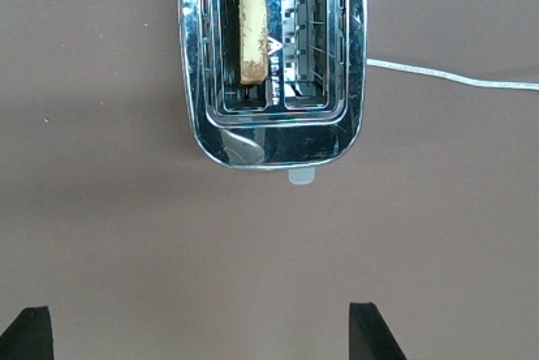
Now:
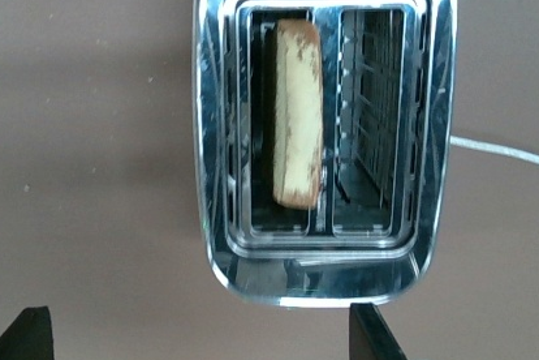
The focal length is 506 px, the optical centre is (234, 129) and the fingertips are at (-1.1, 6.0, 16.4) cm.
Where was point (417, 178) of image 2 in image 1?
[344, 63]
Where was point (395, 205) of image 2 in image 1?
[330, 86]
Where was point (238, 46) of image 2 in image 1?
out of view
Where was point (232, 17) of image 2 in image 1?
out of view
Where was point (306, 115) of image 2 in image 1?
[255, 4]
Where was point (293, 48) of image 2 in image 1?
out of view
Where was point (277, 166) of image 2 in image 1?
[240, 51]
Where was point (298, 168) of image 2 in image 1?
[252, 43]
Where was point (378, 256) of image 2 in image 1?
[319, 123]
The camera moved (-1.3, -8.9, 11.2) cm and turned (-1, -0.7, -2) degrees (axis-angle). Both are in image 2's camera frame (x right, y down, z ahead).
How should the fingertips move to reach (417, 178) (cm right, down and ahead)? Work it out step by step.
In image 1: (344, 63)
Lens distortion: small
Without the rotation = (344, 63) rotated by (1, 0.7, 2) degrees = (353, 58)
Shift in y = 58 - 178 = -120 px
Pixels from centre = 58 - 129 = -71 px
Depth = (focal length × move down - pixels from centre × move ahead) / shift = (506 × (-8.9) - (-71) × 11.2) / (-120) = (-4503.4 - (-795.2)) / (-120) = -3708.2 / (-120) = 30.9 cm
Right of the camera = (x - centre x) × depth / focal length = (417 - 234) × 30.9 / 506 = 11.2 cm
Down from the camera = (y - centre y) × depth / focal length = (178 - 129) × 30.9 / 506 = 3.0 cm
From the fingertips = (right, down, depth) - fingertips = (11.2, 3.0, 30.9) - (-1.1, 6.0, 16.4) = (12.3, -3.0, 14.5) cm
Between the fingers? no
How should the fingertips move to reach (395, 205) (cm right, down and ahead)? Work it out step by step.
In image 1: (330, 86)
Lens distortion: small
Without the rotation = (330, 86) rotated by (1, 0.7, 2) degrees = (338, 80)
Shift in y = 80 - 205 = -125 px
Pixels from centre = 80 - 129 = -49 px
Depth = (focal length × move down - pixels from centre × move ahead) / shift = (506 × (-8.9) - (-49) × 11.2) / (-125) = (-4503.4 - (-548.8)) / (-125) = -3954.6 / (-125) = 31.6 cm
Right of the camera = (x - centre x) × depth / focal length = (395 - 234) × 31.6 / 506 = 10.1 cm
Down from the camera = (y - centre y) × depth / focal length = (205 - 129) × 31.6 / 506 = 4.7 cm
From the fingertips = (right, down, depth) - fingertips = (10.1, 4.7, 31.6) - (-1.1, 6.0, 16.4) = (11.2, -1.3, 15.2) cm
Between the fingers? no
